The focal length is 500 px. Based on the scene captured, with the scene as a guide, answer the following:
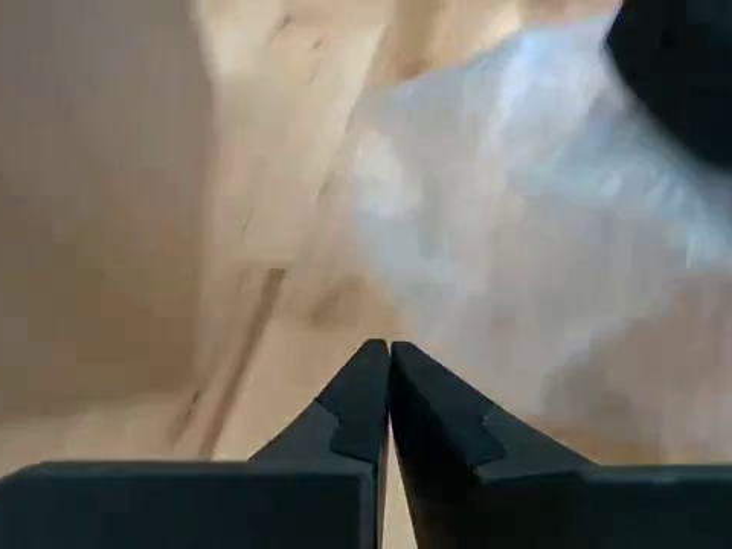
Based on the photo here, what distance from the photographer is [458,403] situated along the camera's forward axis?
0.075 metres

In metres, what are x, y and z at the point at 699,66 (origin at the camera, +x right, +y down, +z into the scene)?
(0.072, -0.045, 0.108)

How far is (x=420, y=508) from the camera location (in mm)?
80

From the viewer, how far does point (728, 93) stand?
0.108m

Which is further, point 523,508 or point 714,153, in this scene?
point 714,153

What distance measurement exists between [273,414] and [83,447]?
81 mm

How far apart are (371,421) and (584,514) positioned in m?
0.035

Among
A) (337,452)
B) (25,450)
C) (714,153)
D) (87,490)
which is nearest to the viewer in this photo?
(87,490)

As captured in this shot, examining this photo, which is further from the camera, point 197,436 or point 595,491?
point 197,436

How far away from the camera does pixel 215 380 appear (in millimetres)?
216

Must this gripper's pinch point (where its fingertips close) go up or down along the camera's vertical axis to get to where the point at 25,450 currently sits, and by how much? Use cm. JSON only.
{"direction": "down", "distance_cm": 5.4}

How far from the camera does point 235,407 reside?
0.209 m

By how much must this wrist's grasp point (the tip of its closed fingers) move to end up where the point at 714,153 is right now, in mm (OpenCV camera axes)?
(77, -49, 11)

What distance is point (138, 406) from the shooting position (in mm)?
210

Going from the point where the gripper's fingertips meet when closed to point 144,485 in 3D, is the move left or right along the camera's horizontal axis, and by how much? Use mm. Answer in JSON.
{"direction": "left", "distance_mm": 21}

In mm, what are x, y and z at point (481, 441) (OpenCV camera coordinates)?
(15, 22, 64)

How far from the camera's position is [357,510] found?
0.034 meters

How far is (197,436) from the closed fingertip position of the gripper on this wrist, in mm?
129

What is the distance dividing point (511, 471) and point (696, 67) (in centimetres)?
10.2

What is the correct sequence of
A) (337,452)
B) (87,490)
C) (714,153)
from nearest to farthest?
1. (87,490)
2. (337,452)
3. (714,153)

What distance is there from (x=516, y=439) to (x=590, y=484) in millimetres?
29

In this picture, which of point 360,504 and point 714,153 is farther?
point 714,153

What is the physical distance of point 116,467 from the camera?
0.034 metres

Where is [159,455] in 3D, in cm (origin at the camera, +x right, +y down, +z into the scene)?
(-8.5, 7.4, 19.8)

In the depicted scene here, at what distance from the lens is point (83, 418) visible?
0.207 meters

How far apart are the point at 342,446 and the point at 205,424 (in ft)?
0.533
